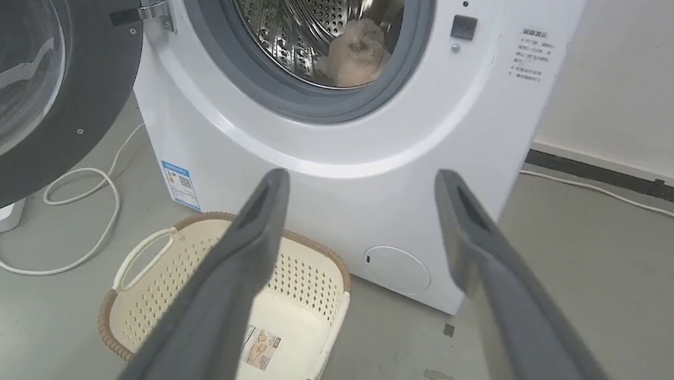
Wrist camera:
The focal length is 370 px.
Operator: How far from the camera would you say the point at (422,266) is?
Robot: Maybe 57.3 centimetres.
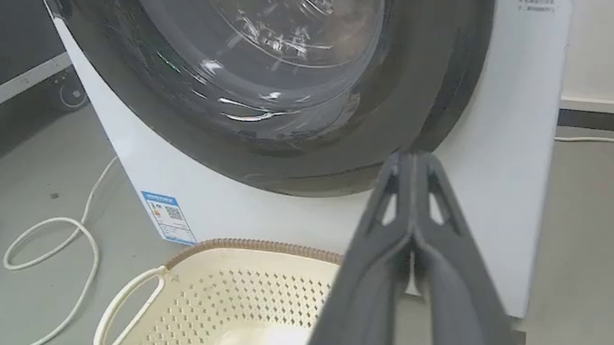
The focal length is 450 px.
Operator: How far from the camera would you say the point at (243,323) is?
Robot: Maybe 68.7 centimetres.
